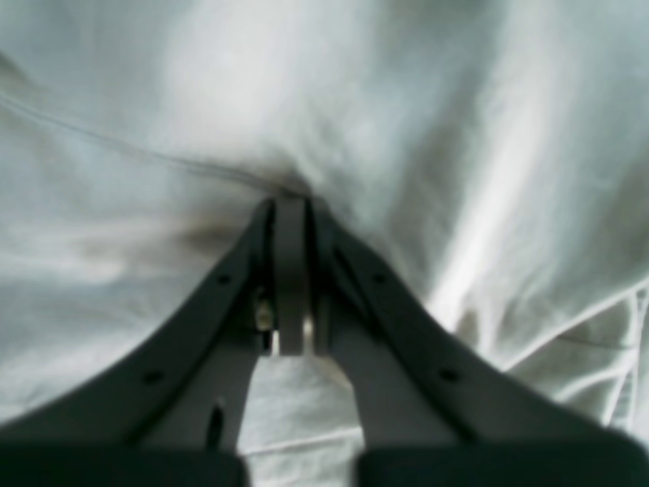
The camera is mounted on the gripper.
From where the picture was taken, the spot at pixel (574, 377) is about 12.9 centimeters away.
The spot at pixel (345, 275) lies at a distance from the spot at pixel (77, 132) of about 9.0 centimeters.
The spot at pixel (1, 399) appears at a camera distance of 13.1 centimeters.
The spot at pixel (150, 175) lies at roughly 11.0 centimeters from the camera.
